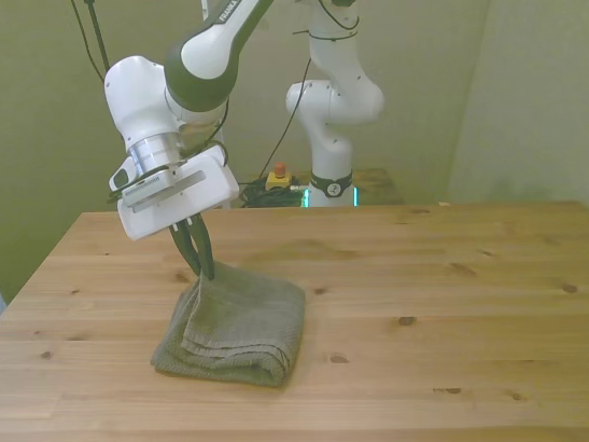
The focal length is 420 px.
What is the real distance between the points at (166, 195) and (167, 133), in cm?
9.4
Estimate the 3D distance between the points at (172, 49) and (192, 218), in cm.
23.6
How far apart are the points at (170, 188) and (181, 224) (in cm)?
5.9
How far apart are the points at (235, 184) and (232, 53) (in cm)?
18.2
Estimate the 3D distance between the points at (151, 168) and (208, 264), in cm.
16.8
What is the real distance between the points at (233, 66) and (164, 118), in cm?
13.3
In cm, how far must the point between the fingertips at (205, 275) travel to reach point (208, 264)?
1.9
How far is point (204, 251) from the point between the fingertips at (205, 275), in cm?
3.9
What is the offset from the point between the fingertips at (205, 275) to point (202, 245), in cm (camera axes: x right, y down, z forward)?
-0.2, -4.8, -1.1
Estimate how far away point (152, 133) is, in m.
0.62
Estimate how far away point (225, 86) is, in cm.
57.6
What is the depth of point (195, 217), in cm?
64.2
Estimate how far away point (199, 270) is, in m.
0.66
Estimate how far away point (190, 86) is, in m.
0.56
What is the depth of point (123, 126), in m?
0.62
